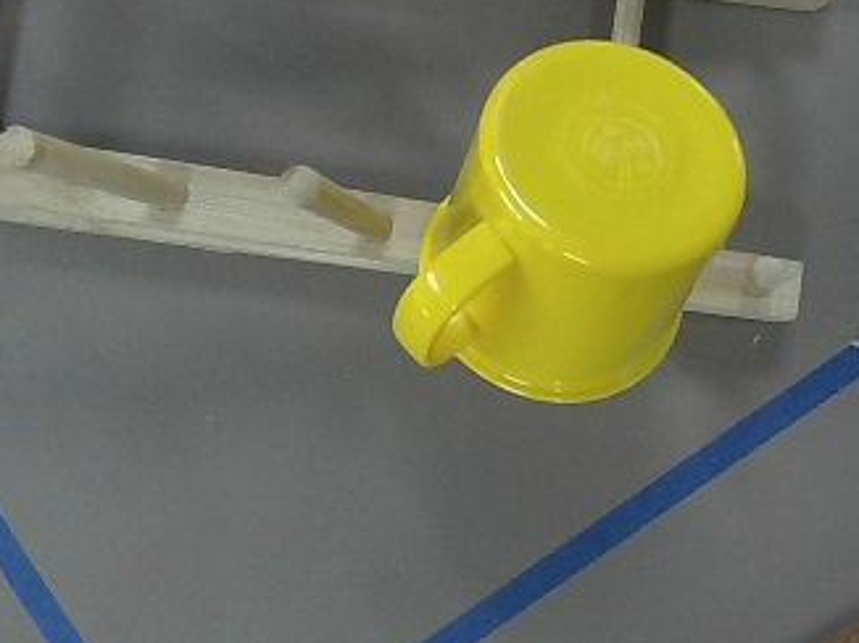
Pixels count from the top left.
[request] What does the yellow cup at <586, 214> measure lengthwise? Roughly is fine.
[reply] 9 cm
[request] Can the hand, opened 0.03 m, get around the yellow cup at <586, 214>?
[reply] nope
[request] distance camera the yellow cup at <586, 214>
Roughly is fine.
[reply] 28 cm
